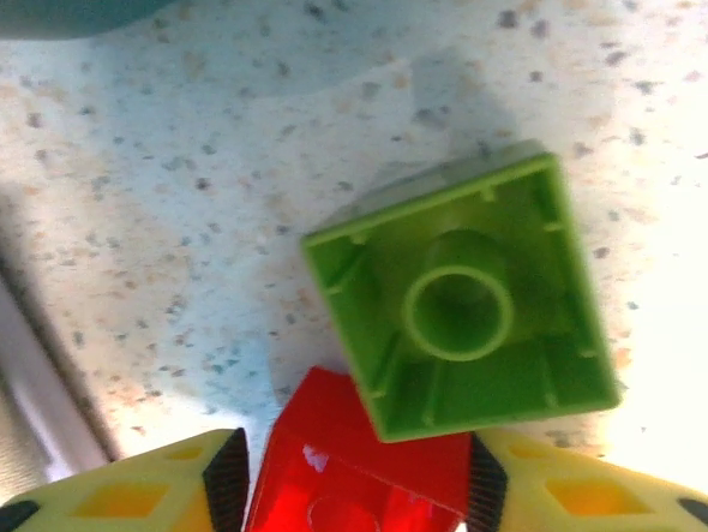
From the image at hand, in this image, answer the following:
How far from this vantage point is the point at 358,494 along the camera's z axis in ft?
0.284

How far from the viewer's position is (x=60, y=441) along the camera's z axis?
105mm

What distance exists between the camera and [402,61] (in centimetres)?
7.2

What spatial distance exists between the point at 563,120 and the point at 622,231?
0.019m

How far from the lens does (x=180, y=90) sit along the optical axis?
8.2cm

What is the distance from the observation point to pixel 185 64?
0.264 feet

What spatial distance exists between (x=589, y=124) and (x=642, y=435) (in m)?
0.054

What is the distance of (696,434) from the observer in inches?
3.08

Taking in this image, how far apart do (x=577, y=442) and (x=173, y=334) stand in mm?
83

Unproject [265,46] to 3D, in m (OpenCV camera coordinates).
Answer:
(-0.014, -0.035, 0.076)

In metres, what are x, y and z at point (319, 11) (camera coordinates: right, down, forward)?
(-0.005, -0.039, 0.072)

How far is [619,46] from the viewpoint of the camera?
0.210ft

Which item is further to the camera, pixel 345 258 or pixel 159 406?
pixel 159 406

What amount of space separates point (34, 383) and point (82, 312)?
18 millimetres

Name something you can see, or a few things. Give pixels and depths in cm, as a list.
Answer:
- upturned green brick (463,298): 6.8 cm

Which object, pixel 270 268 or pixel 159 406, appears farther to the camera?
pixel 159 406

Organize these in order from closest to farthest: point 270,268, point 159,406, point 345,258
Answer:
point 345,258, point 270,268, point 159,406

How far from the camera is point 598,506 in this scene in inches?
2.75
